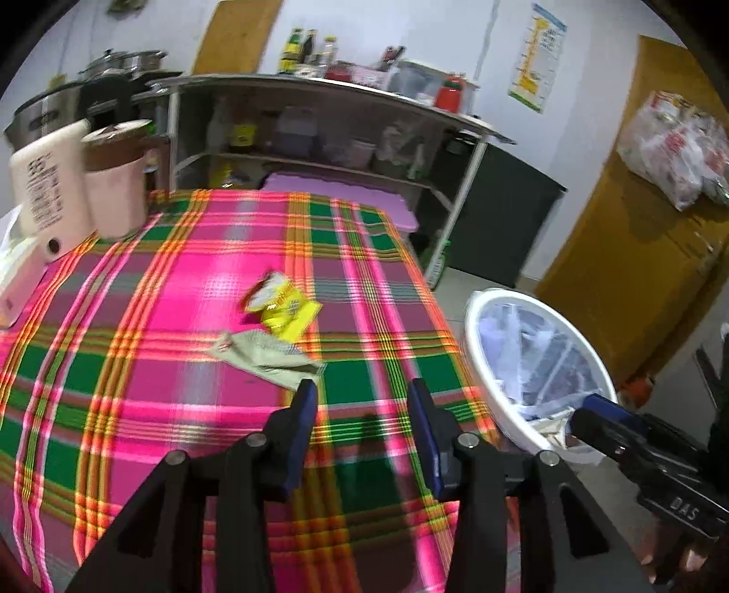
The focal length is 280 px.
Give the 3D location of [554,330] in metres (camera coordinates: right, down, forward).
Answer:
(0.279, 0.024, 0.334)

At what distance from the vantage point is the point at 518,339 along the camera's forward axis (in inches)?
14.13

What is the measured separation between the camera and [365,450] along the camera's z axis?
0.521ft

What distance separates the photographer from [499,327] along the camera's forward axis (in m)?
0.35

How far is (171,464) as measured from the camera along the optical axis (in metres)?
0.06

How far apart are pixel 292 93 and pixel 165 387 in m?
1.15

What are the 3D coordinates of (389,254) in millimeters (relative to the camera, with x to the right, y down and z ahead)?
(35, -70, 328)

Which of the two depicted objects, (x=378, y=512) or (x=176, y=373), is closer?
(x=378, y=512)

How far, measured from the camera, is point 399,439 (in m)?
0.17

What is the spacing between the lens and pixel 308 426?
96 millimetres

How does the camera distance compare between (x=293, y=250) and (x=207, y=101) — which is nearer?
(x=293, y=250)

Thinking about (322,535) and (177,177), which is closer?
(322,535)

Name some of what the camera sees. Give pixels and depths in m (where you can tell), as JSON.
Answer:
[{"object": "cream bottle", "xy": [43, 192]}, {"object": "plaid tablecloth", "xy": [182, 402], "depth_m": 0.146}, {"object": "white bin", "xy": [482, 356], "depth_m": 0.230}, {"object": "cluttered shelf", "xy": [318, 151], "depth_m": 0.980}, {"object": "yellow snack wrapper", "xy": [280, 308], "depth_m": 0.197}, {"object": "pink canister", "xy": [116, 192]}]

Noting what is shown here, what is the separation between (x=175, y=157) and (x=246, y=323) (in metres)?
0.89

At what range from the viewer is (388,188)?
1.13 m

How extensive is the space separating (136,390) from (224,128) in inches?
43.43

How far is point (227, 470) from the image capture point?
6.2cm
